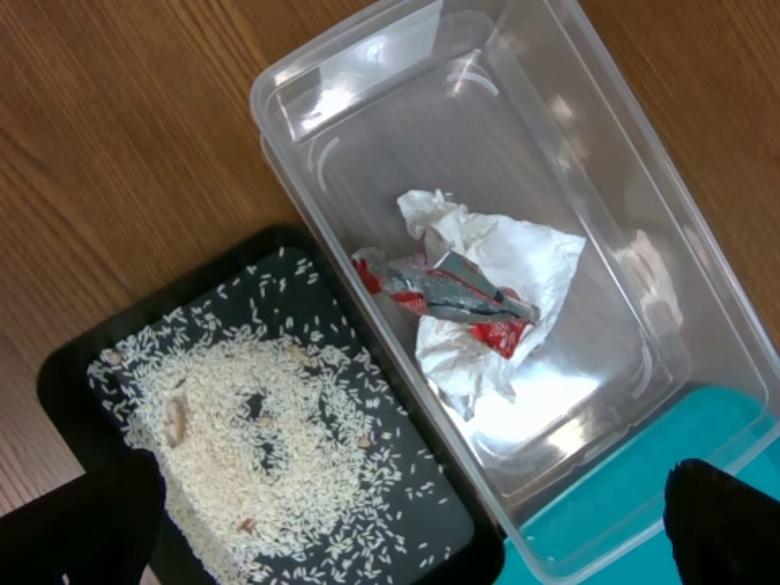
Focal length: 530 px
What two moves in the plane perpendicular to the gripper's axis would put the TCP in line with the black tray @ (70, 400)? left by 0.224 metres; down by 0.138 metres
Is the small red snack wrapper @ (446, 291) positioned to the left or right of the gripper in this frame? right
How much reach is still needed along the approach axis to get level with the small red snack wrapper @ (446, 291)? 0.186 metres
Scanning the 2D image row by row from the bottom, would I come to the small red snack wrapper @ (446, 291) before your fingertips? no
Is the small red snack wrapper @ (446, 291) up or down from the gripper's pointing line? down
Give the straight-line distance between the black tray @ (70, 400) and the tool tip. 0.331 metres
